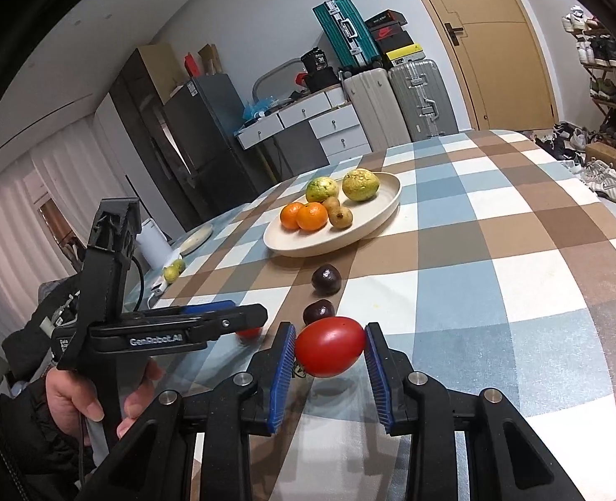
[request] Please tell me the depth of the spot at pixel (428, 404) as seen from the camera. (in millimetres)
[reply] 57
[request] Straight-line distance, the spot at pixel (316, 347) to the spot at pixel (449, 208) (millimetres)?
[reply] 247
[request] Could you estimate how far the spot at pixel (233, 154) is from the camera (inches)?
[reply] 90.2
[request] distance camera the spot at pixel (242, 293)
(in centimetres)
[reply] 32.0
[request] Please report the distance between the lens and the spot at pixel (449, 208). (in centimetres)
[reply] 26.8
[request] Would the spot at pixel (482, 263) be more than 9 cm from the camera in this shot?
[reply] yes
